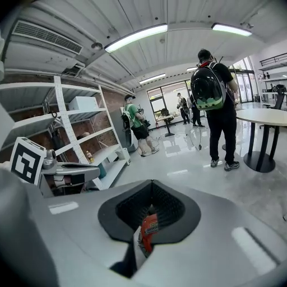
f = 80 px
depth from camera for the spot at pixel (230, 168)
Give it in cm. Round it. 76 centimeters.
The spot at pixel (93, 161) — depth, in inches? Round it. 49 inches.
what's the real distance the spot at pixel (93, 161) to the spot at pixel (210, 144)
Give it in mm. 1762 millimeters.
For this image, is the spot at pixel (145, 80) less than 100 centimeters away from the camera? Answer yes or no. No.
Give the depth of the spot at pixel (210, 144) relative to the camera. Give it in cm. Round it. 96 centimeters.
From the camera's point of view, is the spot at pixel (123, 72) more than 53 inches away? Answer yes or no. Yes.
